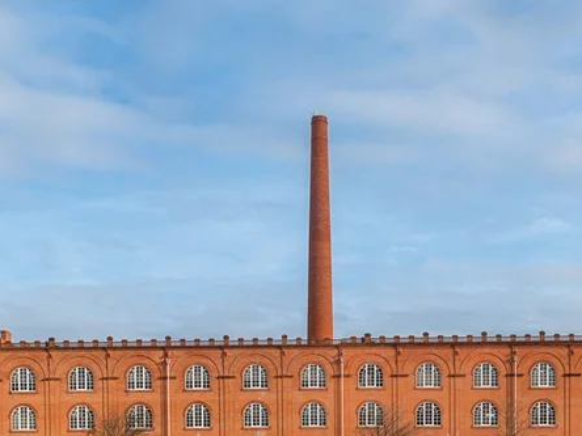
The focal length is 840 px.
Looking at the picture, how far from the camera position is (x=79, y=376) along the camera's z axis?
6648cm

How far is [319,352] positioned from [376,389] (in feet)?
17.3

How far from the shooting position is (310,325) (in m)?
72.3

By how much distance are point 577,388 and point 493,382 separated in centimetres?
626

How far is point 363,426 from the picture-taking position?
64.9 m

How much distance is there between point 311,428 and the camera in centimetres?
6532

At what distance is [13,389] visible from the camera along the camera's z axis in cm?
6634

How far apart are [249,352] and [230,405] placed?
170 inches

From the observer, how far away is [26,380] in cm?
6634

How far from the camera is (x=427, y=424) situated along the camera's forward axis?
64925mm

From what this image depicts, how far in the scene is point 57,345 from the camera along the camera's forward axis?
6679 centimetres

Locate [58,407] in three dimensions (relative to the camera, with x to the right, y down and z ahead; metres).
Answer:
(-18.23, 14.89, 65.92)

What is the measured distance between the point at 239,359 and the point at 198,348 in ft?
10.9

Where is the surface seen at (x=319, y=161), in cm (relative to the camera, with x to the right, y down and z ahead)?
(255, -511, 7639)

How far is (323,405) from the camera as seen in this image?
65.4 meters

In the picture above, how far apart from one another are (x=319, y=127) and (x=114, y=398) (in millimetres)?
30043

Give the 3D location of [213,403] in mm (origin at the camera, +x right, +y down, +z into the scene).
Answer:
(-6098, 14553, 65847)

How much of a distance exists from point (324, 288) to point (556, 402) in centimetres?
2100
